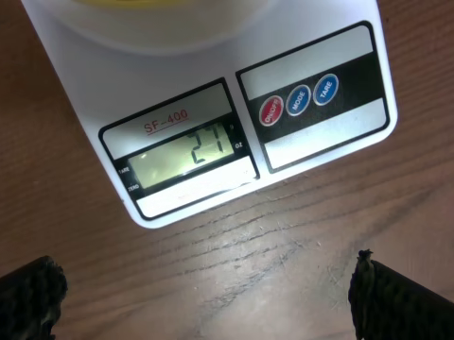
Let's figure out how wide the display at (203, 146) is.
0.018 m.

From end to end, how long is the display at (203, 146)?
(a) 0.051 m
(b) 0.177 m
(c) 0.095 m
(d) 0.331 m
a

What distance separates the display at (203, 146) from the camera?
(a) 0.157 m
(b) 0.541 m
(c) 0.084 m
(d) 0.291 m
a

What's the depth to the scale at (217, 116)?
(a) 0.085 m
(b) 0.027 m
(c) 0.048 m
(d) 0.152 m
d

